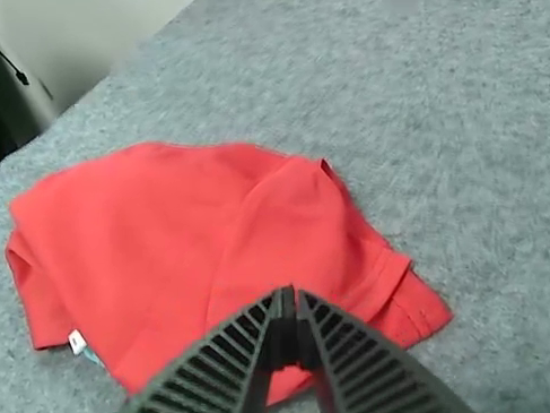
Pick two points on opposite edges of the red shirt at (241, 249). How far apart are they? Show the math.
Real size ≈ 21.8 cm
Edges: (17, 288), (371, 228)
Size in pixels = √((371 - 17)² + (288 - 228)²) = 359 px
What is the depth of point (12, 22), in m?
0.82
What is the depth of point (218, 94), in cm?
42.7
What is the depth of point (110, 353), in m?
0.24
